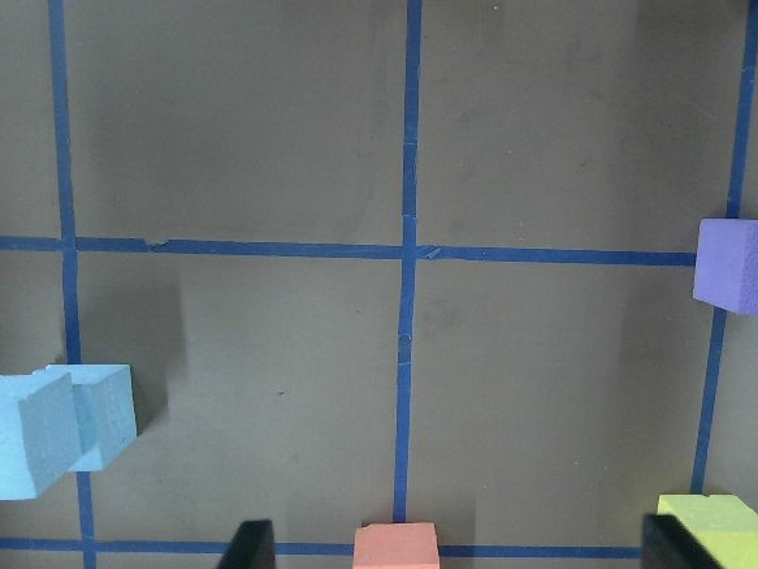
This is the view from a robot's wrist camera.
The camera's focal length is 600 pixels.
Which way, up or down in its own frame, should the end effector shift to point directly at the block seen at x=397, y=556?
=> down
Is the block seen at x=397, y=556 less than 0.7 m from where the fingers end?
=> yes
